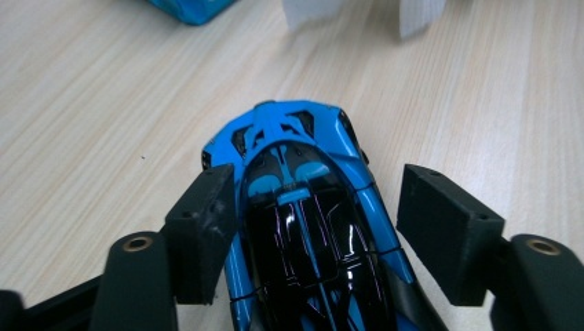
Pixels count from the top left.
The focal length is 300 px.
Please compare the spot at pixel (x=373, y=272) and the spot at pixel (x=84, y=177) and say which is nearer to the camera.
the spot at pixel (x=373, y=272)
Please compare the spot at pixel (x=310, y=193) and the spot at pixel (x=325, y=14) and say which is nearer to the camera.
the spot at pixel (x=310, y=193)
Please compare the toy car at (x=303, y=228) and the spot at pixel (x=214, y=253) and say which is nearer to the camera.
the spot at pixel (x=214, y=253)
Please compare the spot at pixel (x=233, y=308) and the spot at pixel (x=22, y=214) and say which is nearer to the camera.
the spot at pixel (x=233, y=308)
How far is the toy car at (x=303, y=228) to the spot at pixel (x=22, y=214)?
approx. 0.157 m
